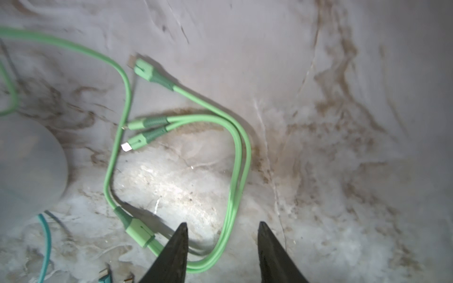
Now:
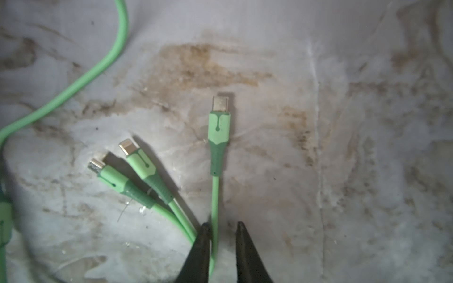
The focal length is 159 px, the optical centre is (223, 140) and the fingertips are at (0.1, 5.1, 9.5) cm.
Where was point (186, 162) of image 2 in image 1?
[181, 181]
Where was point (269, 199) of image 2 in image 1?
[239, 207]
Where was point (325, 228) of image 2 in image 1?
[284, 231]
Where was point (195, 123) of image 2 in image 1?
[185, 156]
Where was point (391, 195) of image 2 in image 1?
[335, 206]
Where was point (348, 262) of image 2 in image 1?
[308, 259]
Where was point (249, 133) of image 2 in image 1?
[221, 161]
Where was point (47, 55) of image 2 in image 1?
[100, 119]
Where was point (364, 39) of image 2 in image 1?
[293, 96]
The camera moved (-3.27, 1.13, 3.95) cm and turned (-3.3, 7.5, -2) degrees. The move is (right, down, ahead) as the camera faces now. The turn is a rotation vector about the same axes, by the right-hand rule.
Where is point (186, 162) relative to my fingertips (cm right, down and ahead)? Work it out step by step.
Match in image 1: (181, 181)
Lens distortion: small
Without the rotation = (181, 181) rotated by (3.3, -7.5, 2) degrees = (157, 171)
Parallax in x = 157 - 186 = -29 px
Pixels from centre = 157 - 223 = -66 px
Depth = (focal length · move right - pixels from centre · move ahead) / parallax = (159 · (-3.27) - (-66) · 3.95) / (-29) = (-519.93 - (-260.7)) / (-29) = -259.23 / (-29) = 8.9 cm
Right of the camera = (x - centre x) · depth / focal length = (186 - 223) · 8.9 / 159 = -2.1 cm
Down from the camera = (y - centre y) · depth / focal length = (162 - 140) · 8.9 / 159 = 1.2 cm
From the fingertips = (right, down, depth) - fingertips = (-2.1, 1.2, 8.9) - (0.1, 5.1, 9.5) = (-2.2, -3.9, -0.6) cm
Between the fingers? no
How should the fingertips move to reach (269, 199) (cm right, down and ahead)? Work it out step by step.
Match in image 1: (239, 207)
Lens distortion: small
Without the rotation = (239, 207) rotated by (3.3, -7.5, 2) degrees = (216, 196)
Parallax in x = 216 - 269 = -53 px
Pixels from centre = 216 - 223 = -7 px
Depth = (focal length · move right - pixels from centre · move ahead) / parallax = (159 · (-3.27) - (-7) · 3.95) / (-53) = (-519.93 - (-27.65)) / (-53) = -492.28 / (-53) = 9.3 cm
Right of the camera ≈ 2.7 cm
Down from the camera ≈ 3.2 cm
From the fingertips = (right, down, depth) - fingertips = (2.7, 3.2, 9.3) - (0.1, 5.1, 9.5) = (2.6, -1.9, -0.2) cm
Between the fingers? maybe
